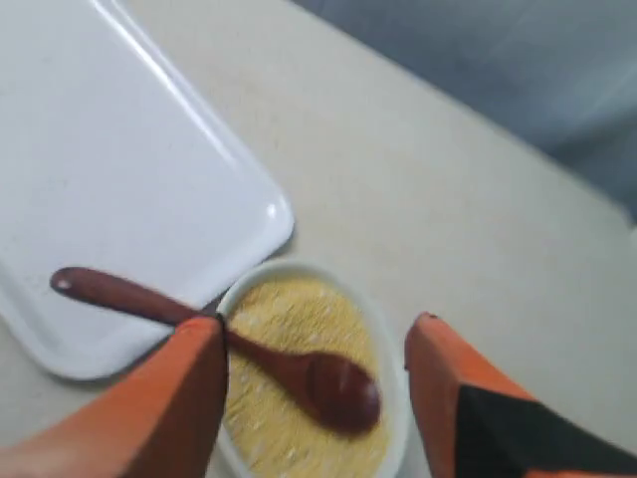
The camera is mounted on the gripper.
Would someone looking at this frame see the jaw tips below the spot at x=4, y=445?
No.

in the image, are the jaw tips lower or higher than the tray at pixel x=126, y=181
Lower.

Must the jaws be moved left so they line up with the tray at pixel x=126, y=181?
Yes.

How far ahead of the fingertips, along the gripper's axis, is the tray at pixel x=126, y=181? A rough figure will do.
0.20m.

